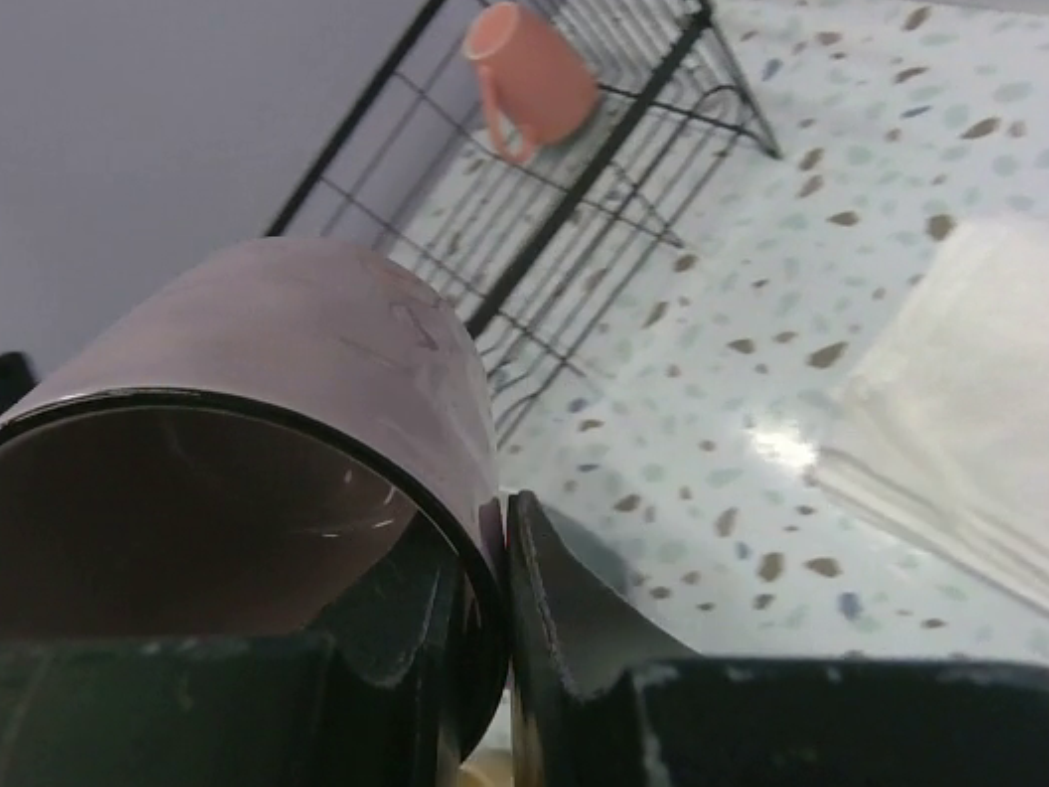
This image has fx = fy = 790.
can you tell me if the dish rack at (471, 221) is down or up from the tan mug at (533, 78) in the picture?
down
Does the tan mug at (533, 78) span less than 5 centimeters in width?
no
